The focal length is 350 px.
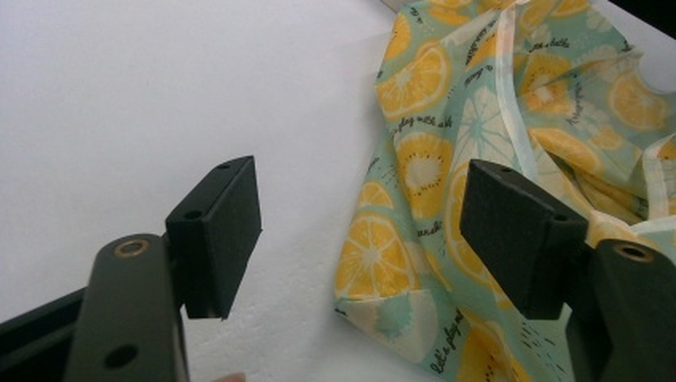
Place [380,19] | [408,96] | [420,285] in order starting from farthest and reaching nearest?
[380,19] → [408,96] → [420,285]

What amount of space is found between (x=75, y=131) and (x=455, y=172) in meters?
0.196

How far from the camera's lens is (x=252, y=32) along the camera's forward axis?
264 mm

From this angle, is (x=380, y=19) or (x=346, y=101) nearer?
(x=346, y=101)

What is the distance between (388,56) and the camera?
231 mm

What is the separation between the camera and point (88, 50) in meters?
0.219

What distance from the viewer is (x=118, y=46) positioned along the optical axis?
0.226 m

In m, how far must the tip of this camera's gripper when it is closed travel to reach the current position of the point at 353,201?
0.089

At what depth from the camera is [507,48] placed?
143 millimetres

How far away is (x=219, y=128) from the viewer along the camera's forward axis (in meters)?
0.205

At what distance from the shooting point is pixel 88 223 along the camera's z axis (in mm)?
158

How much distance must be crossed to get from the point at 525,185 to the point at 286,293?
112 mm

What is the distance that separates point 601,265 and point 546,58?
0.727ft

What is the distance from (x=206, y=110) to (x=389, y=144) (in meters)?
0.113

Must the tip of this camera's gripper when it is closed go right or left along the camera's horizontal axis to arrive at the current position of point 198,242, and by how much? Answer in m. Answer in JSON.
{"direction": "left", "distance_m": 0.034}

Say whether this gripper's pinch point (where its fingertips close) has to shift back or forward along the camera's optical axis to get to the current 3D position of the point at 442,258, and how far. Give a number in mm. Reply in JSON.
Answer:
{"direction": "forward", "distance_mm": 44}

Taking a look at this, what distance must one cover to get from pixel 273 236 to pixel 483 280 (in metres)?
0.098

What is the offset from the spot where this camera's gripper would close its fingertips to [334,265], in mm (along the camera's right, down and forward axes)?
(-7, 41, 64)

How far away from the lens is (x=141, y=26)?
0.794 ft

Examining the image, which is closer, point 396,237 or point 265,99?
point 396,237

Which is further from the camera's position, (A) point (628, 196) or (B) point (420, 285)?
(A) point (628, 196)

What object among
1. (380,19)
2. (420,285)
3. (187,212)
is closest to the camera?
(187,212)

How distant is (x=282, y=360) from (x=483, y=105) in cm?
13.4

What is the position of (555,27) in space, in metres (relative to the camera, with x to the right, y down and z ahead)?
(0.141, -0.106, 0.222)

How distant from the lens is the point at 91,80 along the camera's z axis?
205 millimetres

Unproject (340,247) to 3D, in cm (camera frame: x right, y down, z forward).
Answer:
(0.1, 2.9, 17.8)

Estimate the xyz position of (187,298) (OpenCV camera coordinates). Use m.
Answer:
(-0.034, 0.024, 0.077)
